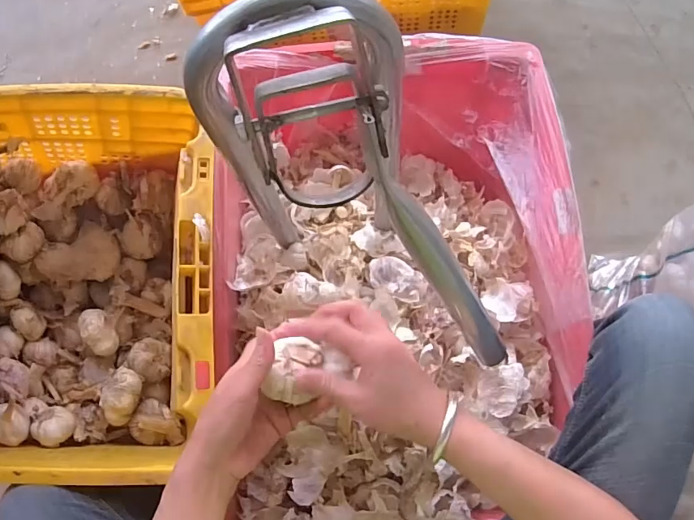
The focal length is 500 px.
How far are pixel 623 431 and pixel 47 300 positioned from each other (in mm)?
681

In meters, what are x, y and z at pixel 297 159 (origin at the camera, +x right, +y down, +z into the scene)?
(-0.065, -0.136, 0.664)

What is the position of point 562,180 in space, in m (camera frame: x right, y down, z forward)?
(0.254, -0.097, 0.546)

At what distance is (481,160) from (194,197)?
376 millimetres

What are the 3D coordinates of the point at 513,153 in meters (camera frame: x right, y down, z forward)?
(0.213, -0.139, 0.606)

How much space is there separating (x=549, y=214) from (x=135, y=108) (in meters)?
0.481

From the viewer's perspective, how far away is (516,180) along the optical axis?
59.1 centimetres

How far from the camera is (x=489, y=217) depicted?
66.5 centimetres

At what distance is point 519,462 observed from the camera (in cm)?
32.6

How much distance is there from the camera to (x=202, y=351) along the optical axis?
42.8 centimetres

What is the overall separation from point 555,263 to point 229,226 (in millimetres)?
372

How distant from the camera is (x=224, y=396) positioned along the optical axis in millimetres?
353

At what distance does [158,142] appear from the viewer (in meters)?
0.577

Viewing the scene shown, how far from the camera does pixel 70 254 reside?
0.555m

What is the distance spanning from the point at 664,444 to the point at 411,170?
475 mm

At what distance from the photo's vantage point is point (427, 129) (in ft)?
2.302

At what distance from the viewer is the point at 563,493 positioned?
30.9 centimetres
